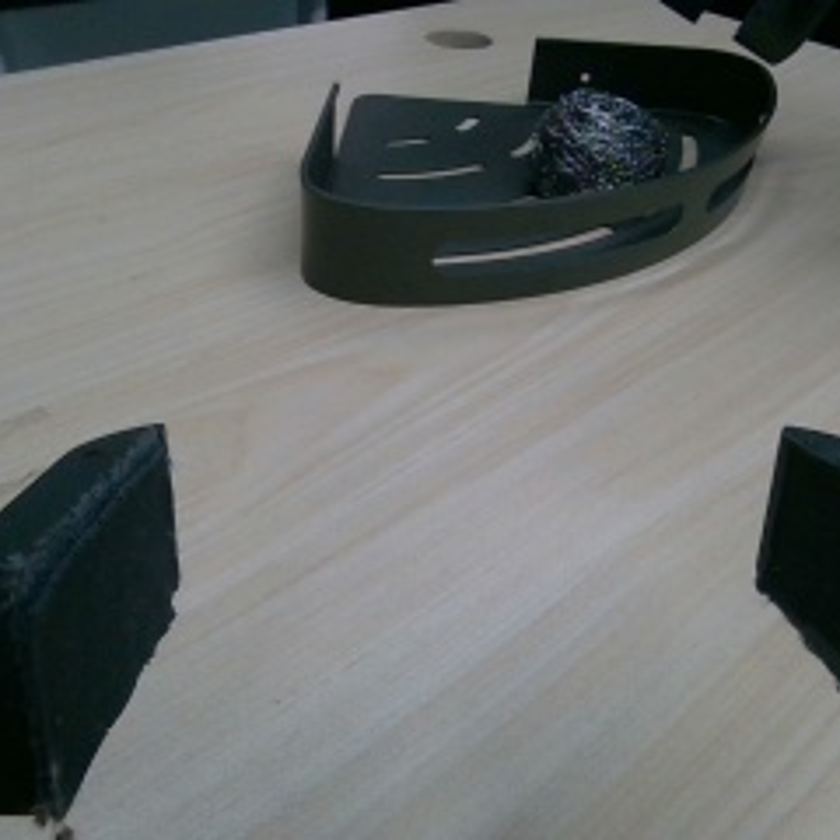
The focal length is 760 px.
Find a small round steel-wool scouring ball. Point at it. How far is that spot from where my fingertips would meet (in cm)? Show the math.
Where the fingertips would meet: at (467, 471), depth ≈ 11.4 cm
Small round steel-wool scouring ball: at (600, 141), depth ≈ 33.7 cm
Ahead = object depth - fingertip depth = 33.7 - 11.4 = 22.3 cm
Right of the fingertips ≈ 7.8 cm
Down from the fingertips ≈ -13.2 cm
Straight-line distance = sqrt(ahead^2 + right^2 + down^2) = sqrt(22.3^2 + 7.8^2 + (-13.2)^2) = 27.1 cm
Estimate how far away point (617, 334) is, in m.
0.284
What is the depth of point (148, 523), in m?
0.091
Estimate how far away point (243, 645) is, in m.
0.182
